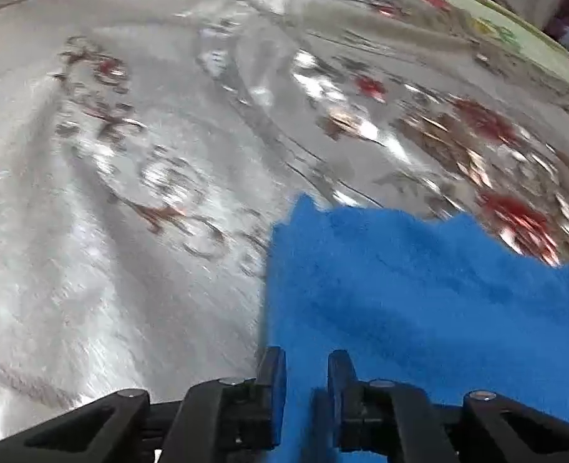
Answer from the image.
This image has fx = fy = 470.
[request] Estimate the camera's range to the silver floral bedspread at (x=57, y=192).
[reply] 20.7 cm
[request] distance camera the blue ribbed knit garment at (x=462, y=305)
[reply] 24.3 cm
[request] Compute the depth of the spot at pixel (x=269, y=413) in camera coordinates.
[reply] 9.8 cm
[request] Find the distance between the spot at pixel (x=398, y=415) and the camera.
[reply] 8.5 cm
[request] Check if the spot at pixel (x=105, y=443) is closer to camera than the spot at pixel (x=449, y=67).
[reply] yes
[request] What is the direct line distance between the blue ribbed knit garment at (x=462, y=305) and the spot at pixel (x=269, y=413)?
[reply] 17.8 cm
